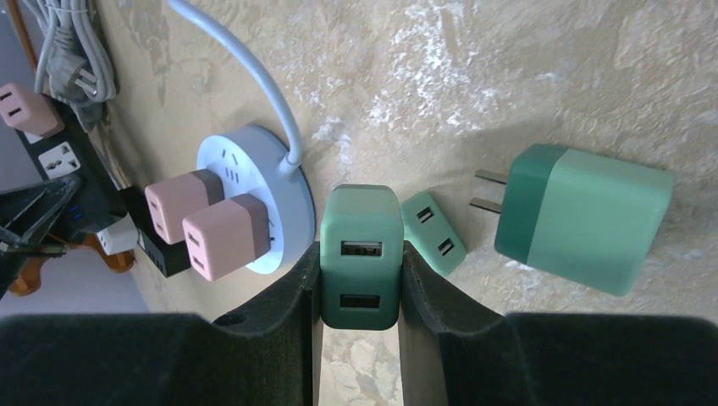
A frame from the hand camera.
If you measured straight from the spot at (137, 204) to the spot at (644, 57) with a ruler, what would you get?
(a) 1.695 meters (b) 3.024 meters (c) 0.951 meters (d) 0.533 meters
(d)
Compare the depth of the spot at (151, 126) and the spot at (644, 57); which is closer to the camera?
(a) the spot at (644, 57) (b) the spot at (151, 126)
(a)
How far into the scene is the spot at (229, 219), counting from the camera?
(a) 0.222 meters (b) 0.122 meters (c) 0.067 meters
(a)
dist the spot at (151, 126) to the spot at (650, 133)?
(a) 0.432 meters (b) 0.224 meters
(a)
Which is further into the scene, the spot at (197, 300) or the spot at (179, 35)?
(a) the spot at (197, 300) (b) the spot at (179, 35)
(a)
